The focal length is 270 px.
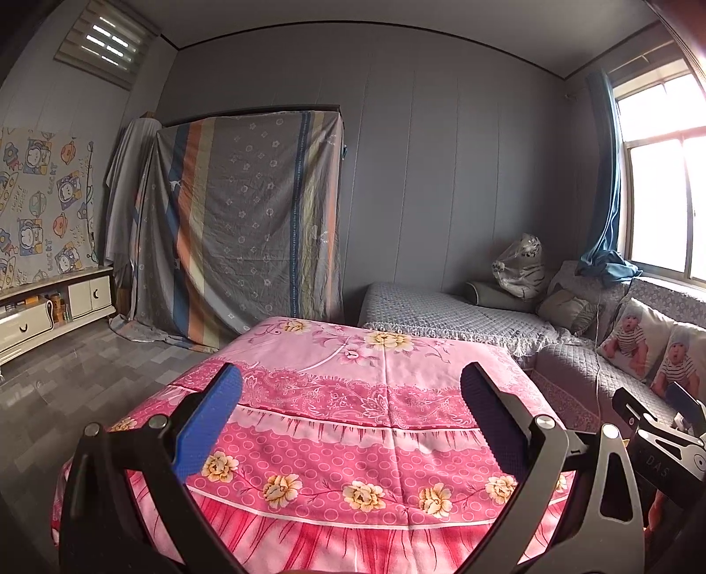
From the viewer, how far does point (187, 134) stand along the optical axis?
1.465m

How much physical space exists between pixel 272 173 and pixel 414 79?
1.515 meters

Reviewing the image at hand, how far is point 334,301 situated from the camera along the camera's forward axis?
5.685 feet

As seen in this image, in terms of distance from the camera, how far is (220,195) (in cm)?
154.5

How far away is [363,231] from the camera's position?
2.067 metres

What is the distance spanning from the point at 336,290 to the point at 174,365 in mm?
1148

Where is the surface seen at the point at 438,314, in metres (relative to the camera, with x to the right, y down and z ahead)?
(0.481, 0.154, 1.478)

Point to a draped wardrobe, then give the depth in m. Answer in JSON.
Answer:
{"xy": [247, 221], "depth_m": 1.570}

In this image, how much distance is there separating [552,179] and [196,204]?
2937 mm

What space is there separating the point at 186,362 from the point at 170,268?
71.0 cm

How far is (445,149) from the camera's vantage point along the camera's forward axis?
6.249ft

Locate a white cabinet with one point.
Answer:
[45,309]

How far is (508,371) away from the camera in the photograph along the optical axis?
535 mm

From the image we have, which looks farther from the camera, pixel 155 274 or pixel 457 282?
pixel 457 282

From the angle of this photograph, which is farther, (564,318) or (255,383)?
(564,318)

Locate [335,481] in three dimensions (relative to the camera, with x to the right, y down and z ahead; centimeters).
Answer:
(-2.0, 22.3, 25.2)

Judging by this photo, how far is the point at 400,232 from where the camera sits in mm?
2057

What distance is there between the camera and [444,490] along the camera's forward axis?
23.7 centimetres

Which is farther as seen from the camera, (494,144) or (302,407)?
(494,144)
